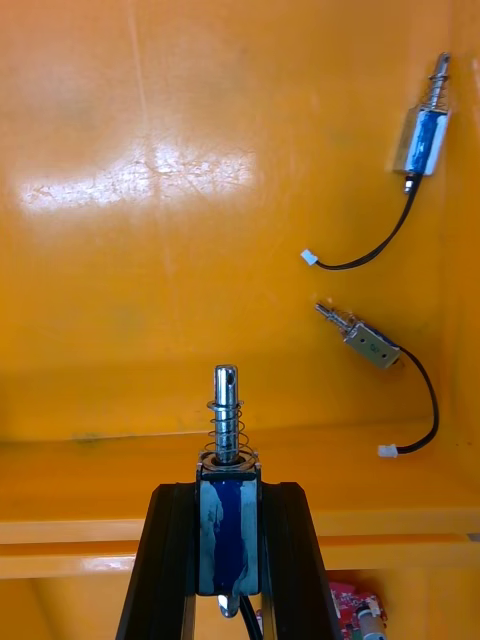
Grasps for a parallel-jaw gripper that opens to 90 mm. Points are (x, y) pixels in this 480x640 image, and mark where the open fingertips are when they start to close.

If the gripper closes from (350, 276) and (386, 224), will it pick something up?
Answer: No

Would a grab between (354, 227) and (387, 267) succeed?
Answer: Yes

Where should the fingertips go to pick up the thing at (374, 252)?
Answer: [[343, 220], [393, 280]]

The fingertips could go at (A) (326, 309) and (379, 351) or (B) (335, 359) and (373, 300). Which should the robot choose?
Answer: B

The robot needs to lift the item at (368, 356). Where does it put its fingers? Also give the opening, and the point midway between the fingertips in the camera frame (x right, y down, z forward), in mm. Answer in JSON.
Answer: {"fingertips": [[332, 353], [375, 302]], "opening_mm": 38, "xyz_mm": [70, 10, 222]}

